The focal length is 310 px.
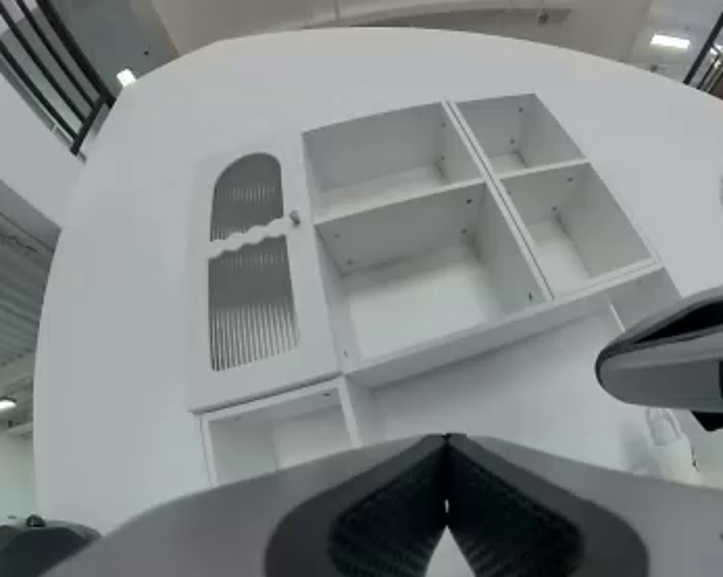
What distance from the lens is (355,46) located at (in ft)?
4.588

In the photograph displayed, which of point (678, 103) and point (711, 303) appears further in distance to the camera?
point (678, 103)

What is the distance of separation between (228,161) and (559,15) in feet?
17.559

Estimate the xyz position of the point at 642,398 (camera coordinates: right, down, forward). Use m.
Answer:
(0.132, 0.055, 0.109)

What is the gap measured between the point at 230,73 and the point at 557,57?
5.608 ft

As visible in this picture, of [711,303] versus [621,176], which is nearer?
[711,303]

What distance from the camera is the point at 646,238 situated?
50.3 cm

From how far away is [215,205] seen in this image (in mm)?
738

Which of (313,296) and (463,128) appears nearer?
(313,296)

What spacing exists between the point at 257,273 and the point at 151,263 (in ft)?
2.190

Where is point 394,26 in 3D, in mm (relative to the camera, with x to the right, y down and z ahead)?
(265, -3397, 3383)

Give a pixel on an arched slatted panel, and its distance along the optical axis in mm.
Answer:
(246, 267), 649 mm

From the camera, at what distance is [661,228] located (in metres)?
0.733

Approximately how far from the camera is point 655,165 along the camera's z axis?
83.2 cm

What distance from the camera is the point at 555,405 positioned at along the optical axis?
644 millimetres

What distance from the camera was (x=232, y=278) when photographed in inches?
25.48

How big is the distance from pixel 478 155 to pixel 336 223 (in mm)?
366

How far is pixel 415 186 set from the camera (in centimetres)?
95.4
